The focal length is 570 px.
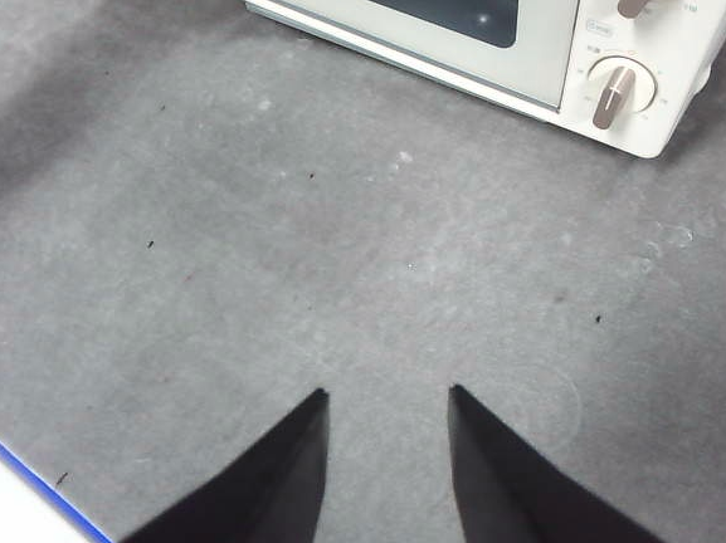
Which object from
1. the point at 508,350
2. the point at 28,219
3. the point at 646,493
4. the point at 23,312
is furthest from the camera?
the point at 28,219

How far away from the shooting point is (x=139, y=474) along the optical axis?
339 millimetres

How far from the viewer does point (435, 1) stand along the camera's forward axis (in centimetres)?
34.1

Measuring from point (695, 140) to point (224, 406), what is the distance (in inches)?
13.54

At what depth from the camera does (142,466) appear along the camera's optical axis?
340 millimetres

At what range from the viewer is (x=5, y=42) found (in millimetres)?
526

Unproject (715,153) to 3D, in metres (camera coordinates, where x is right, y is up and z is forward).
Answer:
(0.226, 0.076, 0.357)

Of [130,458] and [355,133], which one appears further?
[355,133]

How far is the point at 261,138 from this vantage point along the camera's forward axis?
0.428 meters

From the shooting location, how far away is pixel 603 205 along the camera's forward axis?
1.168ft

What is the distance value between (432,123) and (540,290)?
0.483ft

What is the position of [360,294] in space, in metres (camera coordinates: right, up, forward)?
(-0.002, -0.015, 0.361)

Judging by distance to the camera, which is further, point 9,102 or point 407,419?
point 9,102

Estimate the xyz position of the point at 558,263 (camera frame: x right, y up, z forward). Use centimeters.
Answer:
(12.0, 0.5, 34.6)

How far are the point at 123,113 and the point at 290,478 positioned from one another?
17.41 inches

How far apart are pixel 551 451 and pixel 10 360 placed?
346 millimetres

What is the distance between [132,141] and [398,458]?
314 mm

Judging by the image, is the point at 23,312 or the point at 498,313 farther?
the point at 23,312

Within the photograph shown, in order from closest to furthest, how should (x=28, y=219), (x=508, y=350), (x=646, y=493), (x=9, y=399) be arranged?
1. (x=646, y=493)
2. (x=508, y=350)
3. (x=9, y=399)
4. (x=28, y=219)

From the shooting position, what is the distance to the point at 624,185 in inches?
14.14

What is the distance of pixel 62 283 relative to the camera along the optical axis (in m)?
0.404

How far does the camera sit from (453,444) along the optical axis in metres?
0.116

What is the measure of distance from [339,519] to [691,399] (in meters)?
0.201
